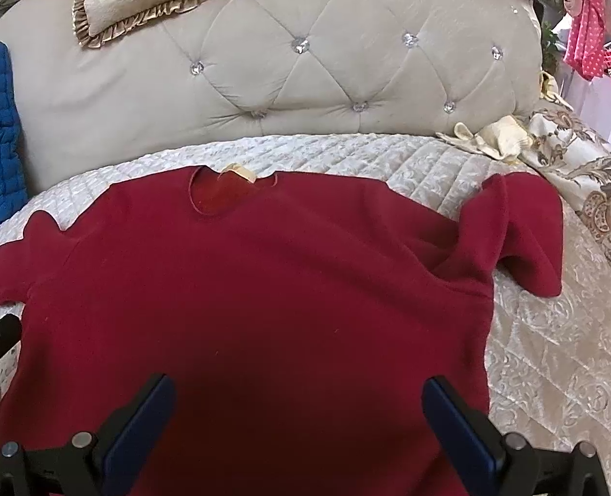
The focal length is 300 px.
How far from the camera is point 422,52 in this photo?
1.175ft

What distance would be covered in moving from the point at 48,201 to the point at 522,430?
0.690 metres

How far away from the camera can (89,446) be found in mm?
52

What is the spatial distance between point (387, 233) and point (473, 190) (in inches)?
7.17

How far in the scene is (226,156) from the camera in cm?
39.2

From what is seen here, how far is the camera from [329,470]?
11.1cm

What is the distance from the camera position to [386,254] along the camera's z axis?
0.640 ft

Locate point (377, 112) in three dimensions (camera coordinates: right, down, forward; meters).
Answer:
(0.116, -0.220, 0.436)

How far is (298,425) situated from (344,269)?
105 millimetres

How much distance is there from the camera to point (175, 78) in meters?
0.388

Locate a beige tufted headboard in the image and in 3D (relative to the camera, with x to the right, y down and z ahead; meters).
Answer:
(309, 71), at (0.008, -0.262, 0.383)

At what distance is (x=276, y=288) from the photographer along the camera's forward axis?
19.6cm

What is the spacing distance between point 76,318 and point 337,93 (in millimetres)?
429

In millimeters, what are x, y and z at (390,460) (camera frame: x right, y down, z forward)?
(42, 100, 112)

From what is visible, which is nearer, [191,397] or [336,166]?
[191,397]

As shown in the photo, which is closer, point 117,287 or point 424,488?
point 424,488

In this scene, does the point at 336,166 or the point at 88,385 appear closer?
the point at 88,385

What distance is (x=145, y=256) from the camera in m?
0.230
